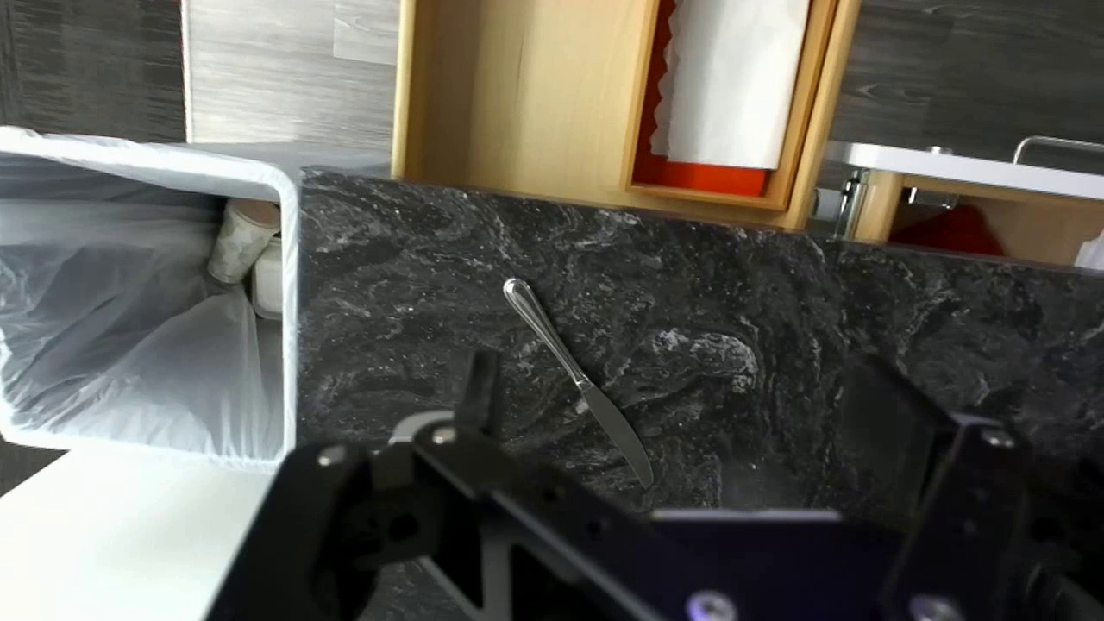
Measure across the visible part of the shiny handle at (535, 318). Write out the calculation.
Real size ≈ 11.1 cm
Endpoints: (509, 279), (581, 387)
Size in pixels = √((581 − 509)² + (387 − 279)²) = 130 px
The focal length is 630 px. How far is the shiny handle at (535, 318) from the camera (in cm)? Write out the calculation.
Depth = focal length × real size / size in pixels = 630 × 11.1 / 130 = 53.8 cm
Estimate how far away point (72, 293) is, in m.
0.795
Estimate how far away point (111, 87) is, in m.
1.339
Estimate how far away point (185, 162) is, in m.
0.659
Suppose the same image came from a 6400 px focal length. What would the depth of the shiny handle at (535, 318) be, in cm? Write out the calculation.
Depth = focal length × real size / size in pixels = 6400 × 11.1 / 130 = 546.5 cm
